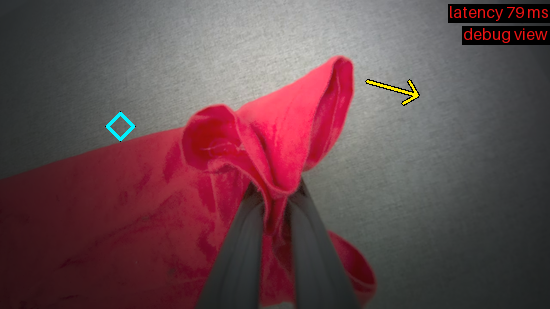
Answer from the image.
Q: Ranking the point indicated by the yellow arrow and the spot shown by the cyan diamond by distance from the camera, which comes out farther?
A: The spot shown by the cyan diamond.
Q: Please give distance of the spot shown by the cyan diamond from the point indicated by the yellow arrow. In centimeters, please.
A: 23cm.
